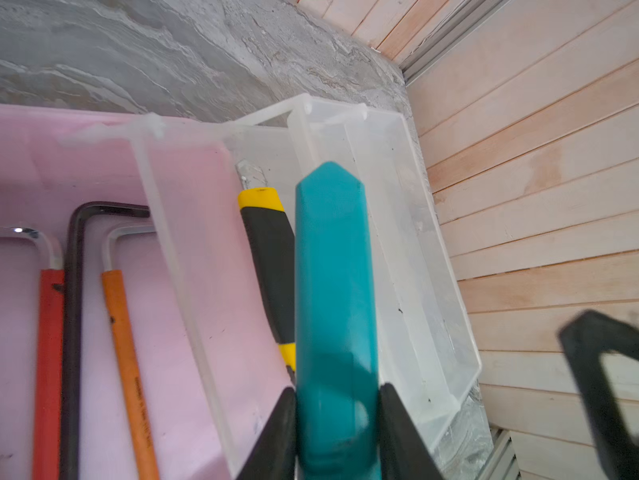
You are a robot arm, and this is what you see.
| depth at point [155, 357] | 204 mm |
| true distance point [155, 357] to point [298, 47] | 387 mm |
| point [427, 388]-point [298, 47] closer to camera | Point [427, 388] |
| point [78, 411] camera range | 172 mm |
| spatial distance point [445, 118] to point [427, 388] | 534 mm |
